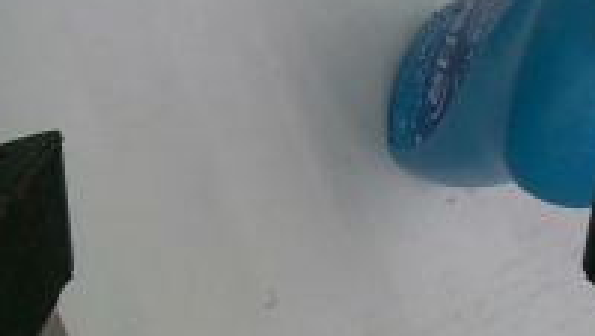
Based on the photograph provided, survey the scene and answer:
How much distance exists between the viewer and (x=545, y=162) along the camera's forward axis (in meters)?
0.187

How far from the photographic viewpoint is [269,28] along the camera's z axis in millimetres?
328

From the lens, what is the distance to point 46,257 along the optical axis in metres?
0.087

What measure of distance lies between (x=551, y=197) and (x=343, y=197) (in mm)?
148

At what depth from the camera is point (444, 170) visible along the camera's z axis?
10.62 inches

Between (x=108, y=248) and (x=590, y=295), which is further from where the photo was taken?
(x=590, y=295)

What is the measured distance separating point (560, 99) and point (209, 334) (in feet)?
0.715

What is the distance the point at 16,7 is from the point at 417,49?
20.1cm

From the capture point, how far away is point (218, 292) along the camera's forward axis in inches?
13.00

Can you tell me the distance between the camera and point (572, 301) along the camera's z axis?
350 mm

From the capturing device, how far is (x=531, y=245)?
34.6cm

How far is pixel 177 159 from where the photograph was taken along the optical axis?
12.82 inches

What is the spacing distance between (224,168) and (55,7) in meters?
0.118

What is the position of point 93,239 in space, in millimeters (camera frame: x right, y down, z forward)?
(-103, 36, 323)

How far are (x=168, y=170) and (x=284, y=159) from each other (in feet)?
0.194

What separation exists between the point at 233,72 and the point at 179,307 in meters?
0.122

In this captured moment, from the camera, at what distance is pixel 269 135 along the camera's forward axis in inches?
12.99

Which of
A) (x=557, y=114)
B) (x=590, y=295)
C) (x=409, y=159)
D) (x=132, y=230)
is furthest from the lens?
(x=590, y=295)

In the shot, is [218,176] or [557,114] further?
[218,176]

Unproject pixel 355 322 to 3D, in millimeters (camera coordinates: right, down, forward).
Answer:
(29, 79, 338)

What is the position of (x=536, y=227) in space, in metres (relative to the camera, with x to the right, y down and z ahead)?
(0.125, 0.031, 0.347)

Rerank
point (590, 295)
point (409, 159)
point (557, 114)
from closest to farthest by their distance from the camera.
point (557, 114) → point (409, 159) → point (590, 295)

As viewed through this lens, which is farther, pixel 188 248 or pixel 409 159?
pixel 188 248
